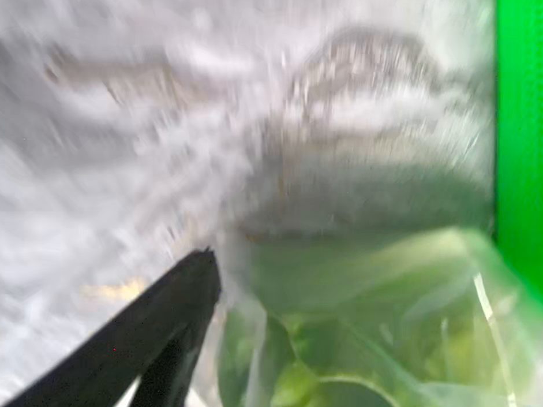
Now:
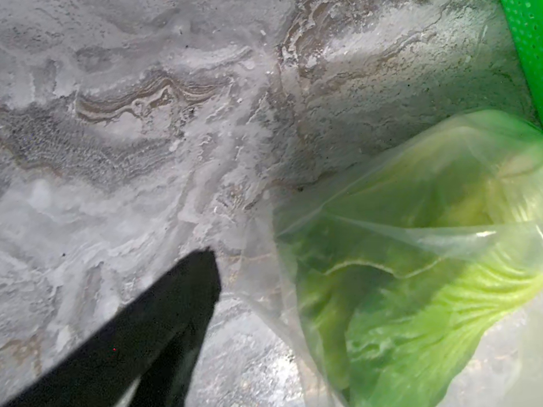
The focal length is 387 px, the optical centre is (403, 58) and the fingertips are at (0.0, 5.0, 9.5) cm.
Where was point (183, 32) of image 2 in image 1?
[203, 25]
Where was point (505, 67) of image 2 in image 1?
[481, 182]
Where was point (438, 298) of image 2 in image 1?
out of view
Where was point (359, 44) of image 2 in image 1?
[366, 111]
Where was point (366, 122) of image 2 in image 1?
[348, 192]
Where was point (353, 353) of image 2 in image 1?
out of view
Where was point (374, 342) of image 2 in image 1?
out of view
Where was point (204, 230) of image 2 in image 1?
[134, 257]
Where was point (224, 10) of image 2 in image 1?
[254, 22]
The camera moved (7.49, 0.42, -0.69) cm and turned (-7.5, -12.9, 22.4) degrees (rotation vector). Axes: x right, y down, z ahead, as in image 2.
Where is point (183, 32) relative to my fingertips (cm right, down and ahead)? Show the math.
Match in image 1: (203, 25)
Lens distortion: small
Without the rotation = (203, 25) rotated by (7.5, 12.9, -22.4) degrees = (294, 36)
Disparity in x = 294 - 183 = 111 px
Pixels from centre = 294 - 403 = -109 px
Depth = (focal length · move right - pixels from centre · move ahead) / disparity = (387 · 7.49 - (-109) · (-0.69)) / 111 = (2898.63 - 75.21) / 111 = 2823.42 / 111 = 25.4 cm
Right of the camera = (x - centre x) · depth / focal length = (183 - 403) · 25.4 / 387 = -14.4 cm
Down from the camera = (y - centre y) · depth / focal length = (32 - 58) · 25.4 / 387 = -1.7 cm
Offset = (right, down, depth) - fingertips = (-14.4, -1.7, 25.4) - (0.0, 5.0, 9.5) = (-14.4, -6.7, 15.9) cm
Between the fingers? no
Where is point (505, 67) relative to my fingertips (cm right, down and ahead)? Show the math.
Match in image 1: (481, 182)
Lens distortion: small
Without the rotation = (481, 182) rotated by (7.5, 12.9, -22.4) degrees = (607, 79)
Disparity in x = 607 - 505 = 102 px
Pixels from centre = 607 - 403 = 204 px
Depth = (focal length · move right - pixels from centre · move ahead) / disparity = (387 · 7.49 - 204 · (-0.69)) / 102 = (2898.63 - (-140.76)) / 102 = 3039.39 / 102 = 29.8 cm
Right of the camera = (x - centre x) · depth / focal length = (505 - 403) · 29.8 / 387 = 7.9 cm
Down from the camera = (y - centre y) · depth / focal length = (67 - 58) · 29.8 / 387 = 0.7 cm
Offset = (right, down, depth) - fingertips = (7.9, 0.7, 29.8) - (0.0, 5.0, 9.5) = (7.9, -4.3, 20.3) cm
Between the fingers? no
